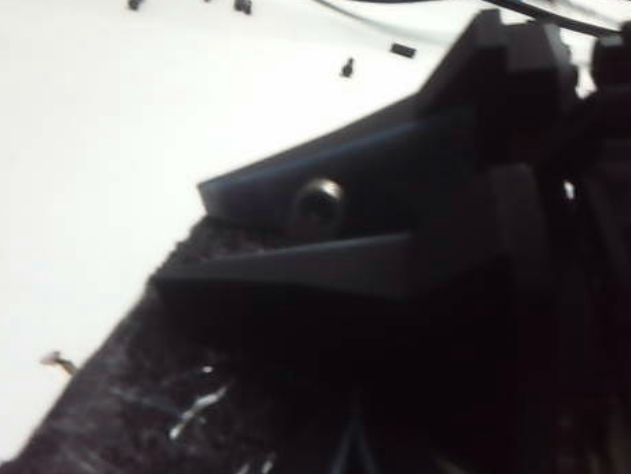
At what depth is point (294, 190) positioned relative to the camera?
0.465 feet

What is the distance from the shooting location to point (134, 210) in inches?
8.22

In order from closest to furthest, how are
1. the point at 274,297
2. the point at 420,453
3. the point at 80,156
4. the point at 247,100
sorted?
the point at 420,453
the point at 274,297
the point at 80,156
the point at 247,100

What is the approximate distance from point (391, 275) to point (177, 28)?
21.8 cm

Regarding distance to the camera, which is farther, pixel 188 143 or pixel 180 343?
pixel 188 143

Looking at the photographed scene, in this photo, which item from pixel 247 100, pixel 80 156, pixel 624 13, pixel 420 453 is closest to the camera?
pixel 420 453

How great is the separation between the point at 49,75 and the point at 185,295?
168 mm

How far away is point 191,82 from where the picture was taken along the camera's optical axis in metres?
0.260

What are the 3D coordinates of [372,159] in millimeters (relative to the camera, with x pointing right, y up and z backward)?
(13, 17, -138)

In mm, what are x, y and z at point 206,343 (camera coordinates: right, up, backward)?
(-22, -22, -131)

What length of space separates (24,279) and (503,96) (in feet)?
0.466

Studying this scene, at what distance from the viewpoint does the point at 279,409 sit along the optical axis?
0.122 m

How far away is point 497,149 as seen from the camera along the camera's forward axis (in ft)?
0.439

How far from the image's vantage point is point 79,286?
18.7 cm

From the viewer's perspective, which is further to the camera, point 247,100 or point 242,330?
point 247,100

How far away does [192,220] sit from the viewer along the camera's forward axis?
0.208 meters

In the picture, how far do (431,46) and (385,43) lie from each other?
2.2 cm

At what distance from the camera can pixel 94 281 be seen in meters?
0.189

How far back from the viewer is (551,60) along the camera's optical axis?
13.1cm

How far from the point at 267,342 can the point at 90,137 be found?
0.465 ft

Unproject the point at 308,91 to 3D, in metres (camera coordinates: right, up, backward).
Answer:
(-0.003, 0.060, -0.263)

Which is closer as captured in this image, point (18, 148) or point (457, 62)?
point (457, 62)
